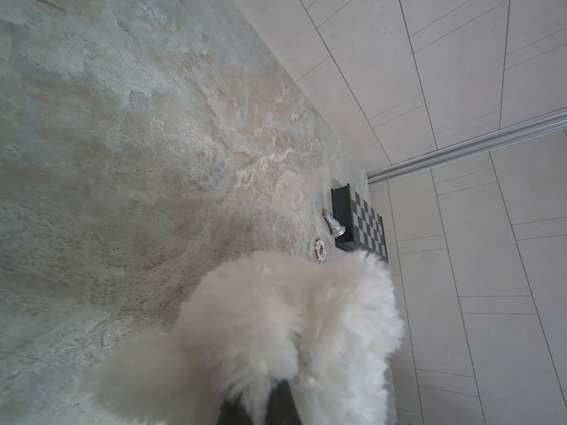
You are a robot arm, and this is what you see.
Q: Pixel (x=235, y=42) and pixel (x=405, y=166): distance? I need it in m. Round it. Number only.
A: 0.66
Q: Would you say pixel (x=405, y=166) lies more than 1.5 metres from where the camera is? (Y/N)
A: N
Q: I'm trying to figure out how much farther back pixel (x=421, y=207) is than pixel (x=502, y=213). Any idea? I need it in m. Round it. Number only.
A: 0.11
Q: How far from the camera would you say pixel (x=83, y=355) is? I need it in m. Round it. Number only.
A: 0.14
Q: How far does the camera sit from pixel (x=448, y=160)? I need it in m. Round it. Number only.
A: 0.77
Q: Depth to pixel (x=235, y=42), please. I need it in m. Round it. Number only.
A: 0.36
